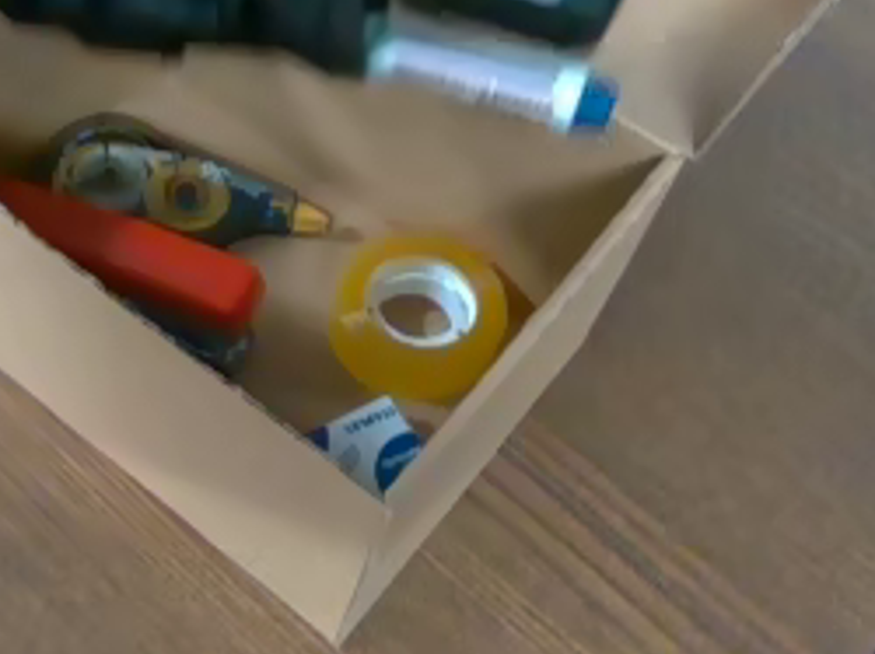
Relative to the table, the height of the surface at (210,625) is 0.0 cm.
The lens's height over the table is 32.3 cm.
